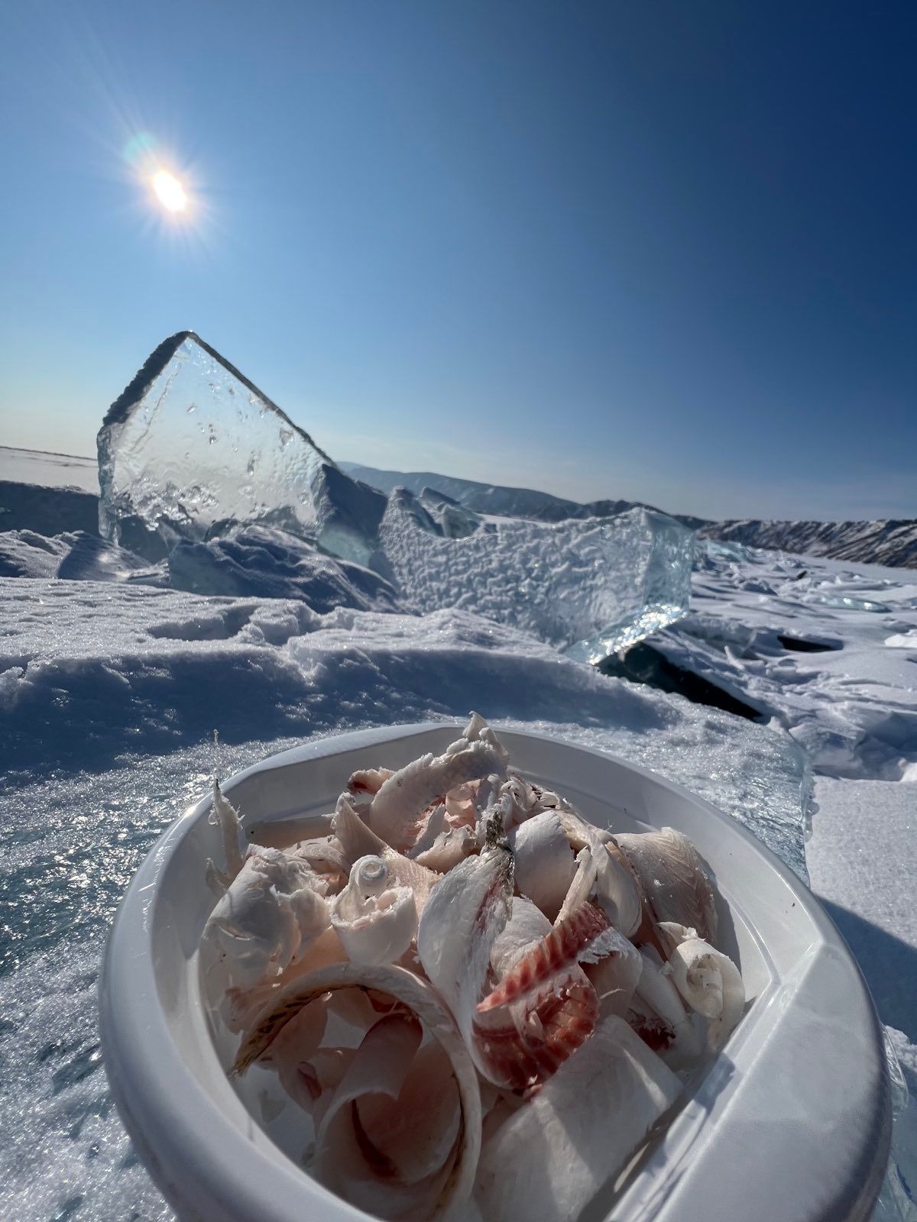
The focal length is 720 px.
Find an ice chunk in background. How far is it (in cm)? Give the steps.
Location: (545, 572)
Endpoints: (384, 555), (690, 589)
Size in the image = √((690 - 384)² + (589 - 555)²) = 308 px
Real size ≈ 60.0 cm
Depth = focal length × real size / size in the image = 720 × 60.0 / 308 = 140.3 cm
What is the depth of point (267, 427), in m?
1.74
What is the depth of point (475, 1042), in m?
0.39
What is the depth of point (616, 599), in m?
1.35
